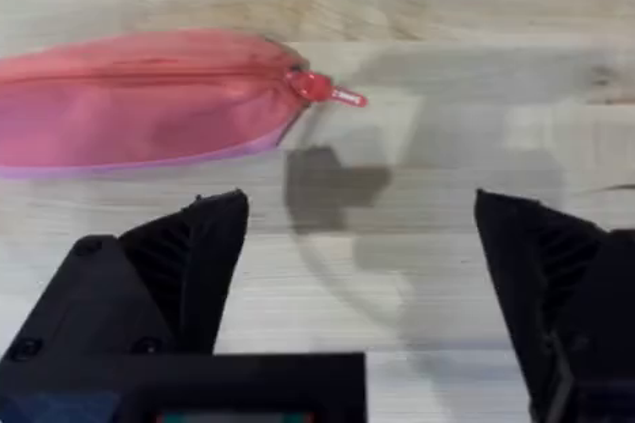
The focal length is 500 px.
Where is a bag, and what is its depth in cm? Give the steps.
Pixel: (159, 97)
Endpoints: (134, 35), (147, 165)
Span in the image = sqrt((147 - 134)^2 + (165 - 35)^2) = 131 px
Physical span: about 7.6 cm
Distance = focal length * physical span / span in the image = 500 * 7.6 / 131 = 29.0 cm
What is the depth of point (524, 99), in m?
0.35
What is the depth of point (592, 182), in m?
0.36
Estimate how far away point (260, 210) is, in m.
0.36
